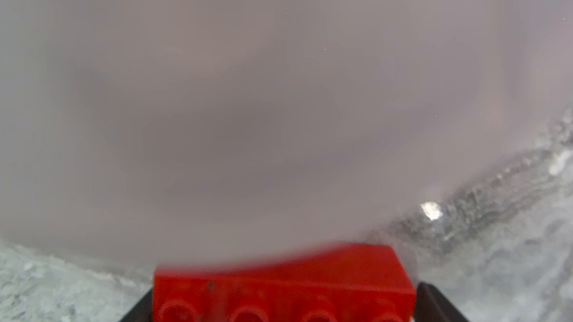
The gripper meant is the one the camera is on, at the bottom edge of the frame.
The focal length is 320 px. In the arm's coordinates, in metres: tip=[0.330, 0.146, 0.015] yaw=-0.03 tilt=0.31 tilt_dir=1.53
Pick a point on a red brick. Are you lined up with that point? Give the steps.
Red brick: pixel (279, 316)
Spot straight below the gripper: (291, 304)
Offset right in the image ≈ -0.002 m
Offset up in the image ≈ 0.010 m (measured in the arm's xy plane; from this camera angle, the point appears below the landing spot)
Image right, in the arm's axes = (cos(yaw), sin(yaw)) = (cos(-0.03), sin(-0.03)) = (1.000, -0.030)
Image up, in the arm's axes = (-sin(yaw), cos(yaw)) = (0.030, 1.000)
Move = offset right * image right + offset up * image up = -0.002 * (1.000, -0.030) + 0.010 * (0.030, 1.000) = (-0.002, 0.010) m
Goal = tip + move = (0.330, 0.146) + (-0.002, 0.010) = (0.328, 0.156) m
Distance to move = sqrt((-0.002)^2 + 0.010^2) = 0.010 m
Lined up (within 0.02 m)? 0.010 < 0.02, so yes
